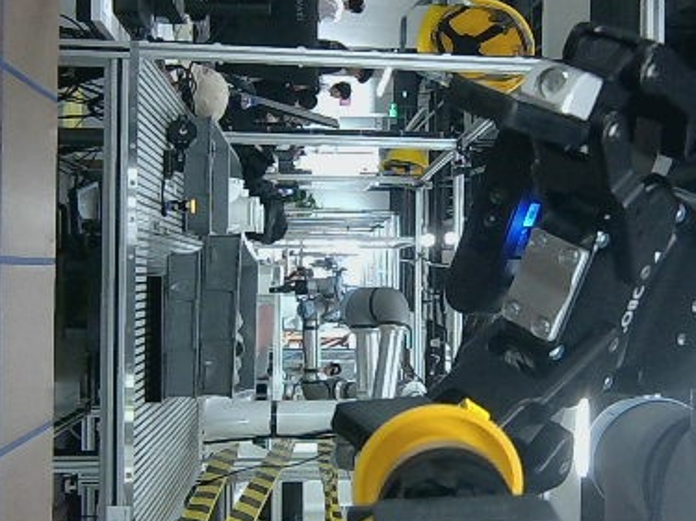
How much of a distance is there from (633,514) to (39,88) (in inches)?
40.15

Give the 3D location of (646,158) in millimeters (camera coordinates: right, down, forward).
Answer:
(84, -29, 239)

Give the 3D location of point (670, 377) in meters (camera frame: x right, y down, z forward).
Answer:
(0.109, 0.040, 0.284)

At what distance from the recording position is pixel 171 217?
2225 mm

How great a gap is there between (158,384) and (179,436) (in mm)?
435

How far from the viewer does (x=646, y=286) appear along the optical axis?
10.75 inches

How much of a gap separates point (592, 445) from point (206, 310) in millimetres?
1603

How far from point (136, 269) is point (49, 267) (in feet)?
1.965

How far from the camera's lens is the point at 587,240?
24.3 centimetres

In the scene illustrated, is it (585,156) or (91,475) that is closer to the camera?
(585,156)

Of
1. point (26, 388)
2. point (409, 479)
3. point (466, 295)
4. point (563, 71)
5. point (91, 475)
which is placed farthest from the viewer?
point (91, 475)

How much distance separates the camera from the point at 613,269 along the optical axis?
25.2cm

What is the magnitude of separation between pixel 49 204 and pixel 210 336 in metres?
0.820

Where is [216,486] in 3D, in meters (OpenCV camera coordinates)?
(-0.393, 0.678, 2.592)

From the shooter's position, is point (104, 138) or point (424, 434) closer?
point (424, 434)

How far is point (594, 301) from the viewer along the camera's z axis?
253 mm

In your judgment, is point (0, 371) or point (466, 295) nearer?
point (466, 295)

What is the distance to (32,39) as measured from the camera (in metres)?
1.190

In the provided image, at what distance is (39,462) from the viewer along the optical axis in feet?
4.048

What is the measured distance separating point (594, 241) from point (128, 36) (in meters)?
1.841

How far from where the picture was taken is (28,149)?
117.6 cm

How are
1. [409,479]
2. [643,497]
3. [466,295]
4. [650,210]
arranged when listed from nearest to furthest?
[409,479] < [650,210] < [466,295] < [643,497]

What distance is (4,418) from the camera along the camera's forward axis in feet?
3.614
